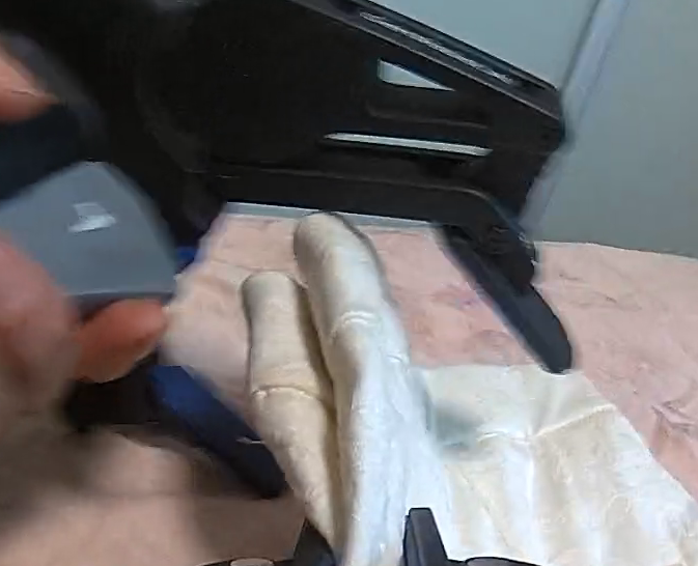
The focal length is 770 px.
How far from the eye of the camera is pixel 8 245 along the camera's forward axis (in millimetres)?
145

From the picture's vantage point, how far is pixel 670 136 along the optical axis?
1.092 m

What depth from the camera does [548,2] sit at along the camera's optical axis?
0.866 meters

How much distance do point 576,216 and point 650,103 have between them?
0.657 ft

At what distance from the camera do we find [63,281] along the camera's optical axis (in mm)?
154

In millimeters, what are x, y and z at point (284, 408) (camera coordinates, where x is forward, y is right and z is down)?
(169, -14, 28)

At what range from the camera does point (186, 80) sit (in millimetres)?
158

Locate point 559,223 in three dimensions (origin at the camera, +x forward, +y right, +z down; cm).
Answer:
(106.6, 29.5, -8.7)

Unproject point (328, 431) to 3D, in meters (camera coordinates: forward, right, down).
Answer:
(0.165, -0.005, 0.032)

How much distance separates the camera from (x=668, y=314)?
1.599ft

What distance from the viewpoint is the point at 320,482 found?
154 millimetres

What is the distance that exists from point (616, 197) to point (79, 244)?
1052mm

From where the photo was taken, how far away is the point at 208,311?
0.322 m

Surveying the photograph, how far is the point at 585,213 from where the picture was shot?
3.545ft
